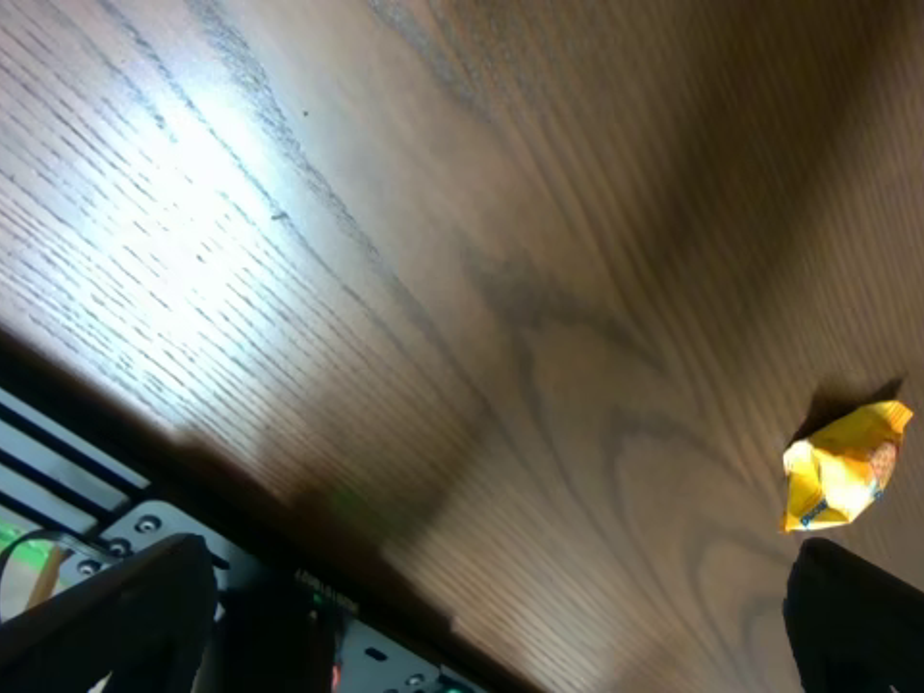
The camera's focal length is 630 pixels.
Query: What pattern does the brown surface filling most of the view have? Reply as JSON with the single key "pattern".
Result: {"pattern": "wood grain"}
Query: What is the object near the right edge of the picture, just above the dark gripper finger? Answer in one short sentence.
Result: It is a small, crumpled yellow wrapper or packet.
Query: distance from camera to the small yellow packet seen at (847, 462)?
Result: 32.3 cm
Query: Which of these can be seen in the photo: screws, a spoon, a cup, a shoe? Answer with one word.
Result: Screws
